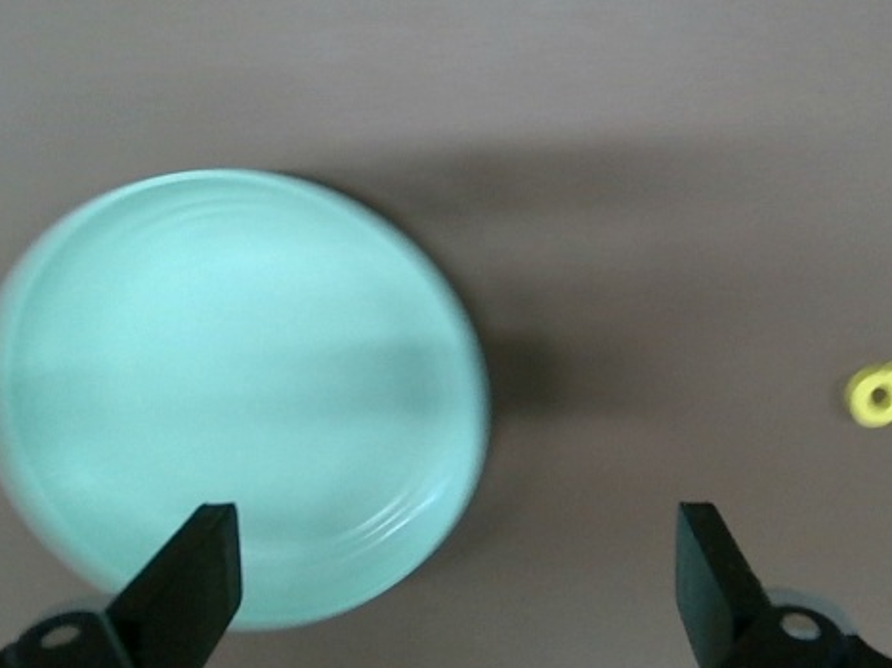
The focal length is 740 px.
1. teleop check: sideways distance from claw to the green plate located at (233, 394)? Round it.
4 inches to the left.
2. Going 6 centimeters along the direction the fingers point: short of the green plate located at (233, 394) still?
Yes.
